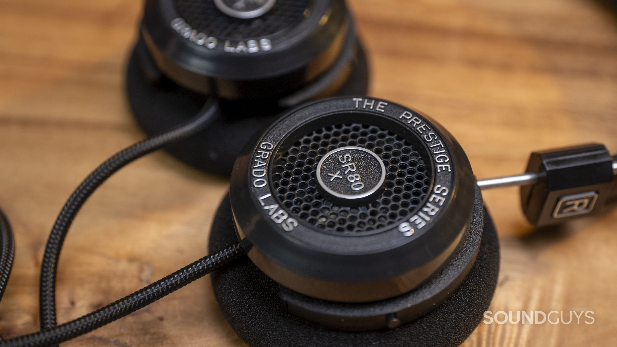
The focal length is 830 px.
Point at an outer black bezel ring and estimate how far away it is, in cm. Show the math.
Position in the image: (341, 252)
Opposite edges: (236, 221), (471, 210)
Span in pixels = √((471 - 236)² + (221 - 210)²) = 235 px
Real span ≈ 5.6 cm
Distance from the camera = focal length × real span / span in pixels = 830 × 5.6 / 235 = 19.8 cm
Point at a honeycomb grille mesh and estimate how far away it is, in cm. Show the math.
Position in the image: (342, 216)
Opposite edges: (273, 179), (430, 178)
Span in pixels = √((430 - 273)² + (179 - 178)²) = 157 px
Real span ≈ 3.9 cm
Distance from the camera = focal length × real span / span in pixels = 830 × 3.9 / 157 = 20.6 cm
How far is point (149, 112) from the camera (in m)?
0.26
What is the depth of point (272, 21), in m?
0.25
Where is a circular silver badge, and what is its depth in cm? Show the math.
Position in the image: (351, 175)
Opposite edges: (317, 173), (385, 175)
Span in pixels = √((385 - 317)² + (175 - 173)²) = 68 px
Real span ≈ 1.7 cm
Distance from the camera = focal length × real span / span in pixels = 830 × 1.7 / 68 = 20.8 cm
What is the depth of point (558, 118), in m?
0.27
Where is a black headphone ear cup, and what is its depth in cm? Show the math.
Position in the image: (185, 103)
Opposite edges: (134, 113), (365, 92)
Span in pixels = √((365 - 134)² + (113 - 92)²) = 232 px
Real span ≈ 7.3 cm
Distance from the camera = focal length × real span / span in pixels = 830 × 7.3 / 232 = 26.1 cm
